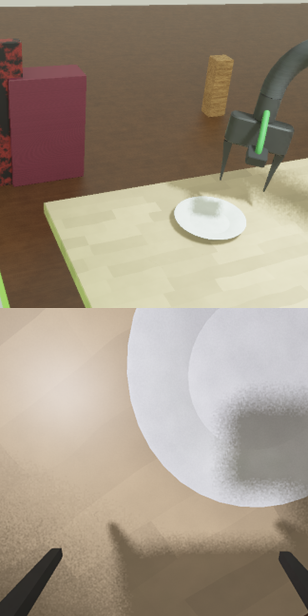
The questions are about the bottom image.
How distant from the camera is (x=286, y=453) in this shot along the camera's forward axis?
6.35 inches

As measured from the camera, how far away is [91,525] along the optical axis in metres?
0.173

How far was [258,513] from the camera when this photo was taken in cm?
17.6

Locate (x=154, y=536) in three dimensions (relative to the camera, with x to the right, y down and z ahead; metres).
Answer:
(0.000, 0.053, 0.176)

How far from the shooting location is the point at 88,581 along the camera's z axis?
0.592 feet

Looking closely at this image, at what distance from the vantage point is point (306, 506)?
0.579ft

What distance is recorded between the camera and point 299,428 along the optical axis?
0.162m

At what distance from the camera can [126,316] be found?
0.150 m

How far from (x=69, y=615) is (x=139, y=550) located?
0.074 m

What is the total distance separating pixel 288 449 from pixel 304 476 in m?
0.020

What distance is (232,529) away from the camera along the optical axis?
0.582 ft

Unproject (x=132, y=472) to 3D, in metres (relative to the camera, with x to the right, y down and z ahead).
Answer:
(-0.013, 0.008, 0.167)

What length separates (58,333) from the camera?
0.151 metres

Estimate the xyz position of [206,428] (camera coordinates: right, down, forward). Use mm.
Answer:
(34, -21, 159)
